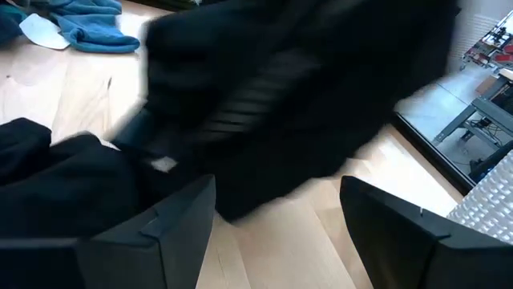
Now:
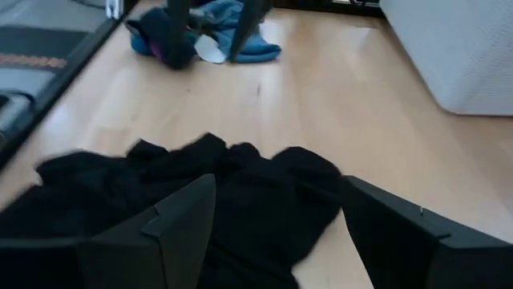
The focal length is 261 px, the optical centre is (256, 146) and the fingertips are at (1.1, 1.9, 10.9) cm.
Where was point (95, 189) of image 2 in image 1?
out of view
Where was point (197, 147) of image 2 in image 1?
[7, 134]
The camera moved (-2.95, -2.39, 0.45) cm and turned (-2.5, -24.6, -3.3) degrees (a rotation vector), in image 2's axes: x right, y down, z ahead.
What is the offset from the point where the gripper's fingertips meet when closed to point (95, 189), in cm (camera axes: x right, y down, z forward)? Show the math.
In image 1: out of view, so can't triangulate
Estimated depth: about 17.7 cm
Right of the camera = (x - centre x) * depth / focal length = (95 - 256) * 17.7 / 261 = -10.9 cm
Down from the camera = (y - centre y) * depth / focal length = (189 - 146) * 17.7 / 261 = 2.9 cm
Offset = (right, down, depth) - fingertips = (-10.9, 2.9, 17.7) - (1.1, 1.9, 10.9) = (-12.0, 1.0, 6.8) cm
Would the fingertips close on that exact spot? no
